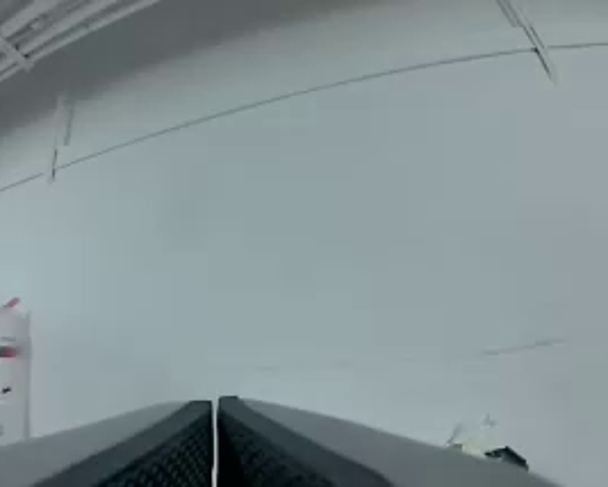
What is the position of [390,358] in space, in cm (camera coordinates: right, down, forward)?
(27.9, 35.8, 108.1)

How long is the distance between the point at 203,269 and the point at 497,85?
4.405 feet

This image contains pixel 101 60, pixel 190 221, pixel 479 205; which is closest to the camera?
pixel 479 205

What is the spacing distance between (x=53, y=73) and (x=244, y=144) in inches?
67.10

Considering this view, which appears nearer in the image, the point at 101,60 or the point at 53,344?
the point at 53,344

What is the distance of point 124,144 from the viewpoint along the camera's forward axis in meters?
1.49

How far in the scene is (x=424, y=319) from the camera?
109.6 cm

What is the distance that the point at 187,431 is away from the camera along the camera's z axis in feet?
0.28

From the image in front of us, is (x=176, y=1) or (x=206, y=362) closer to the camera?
(x=206, y=362)

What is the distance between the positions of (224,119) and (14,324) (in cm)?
142.2

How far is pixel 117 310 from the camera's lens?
127.1 cm

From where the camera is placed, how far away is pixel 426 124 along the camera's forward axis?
125.7 cm

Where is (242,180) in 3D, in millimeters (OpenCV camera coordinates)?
(-236, -248, 1323)

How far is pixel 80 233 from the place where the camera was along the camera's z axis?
1401 millimetres

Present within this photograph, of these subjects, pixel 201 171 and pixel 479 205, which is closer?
pixel 479 205

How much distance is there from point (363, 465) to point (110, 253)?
1533mm

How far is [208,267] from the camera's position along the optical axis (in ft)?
4.11

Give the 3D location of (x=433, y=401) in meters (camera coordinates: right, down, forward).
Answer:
(0.413, 0.480, 1.026)

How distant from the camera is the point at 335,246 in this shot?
119.8cm

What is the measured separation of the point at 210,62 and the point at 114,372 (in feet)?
4.93

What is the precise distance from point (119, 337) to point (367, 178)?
115.4 centimetres

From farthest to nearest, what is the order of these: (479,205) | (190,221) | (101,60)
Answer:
(101,60), (190,221), (479,205)

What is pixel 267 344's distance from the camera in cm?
115.1
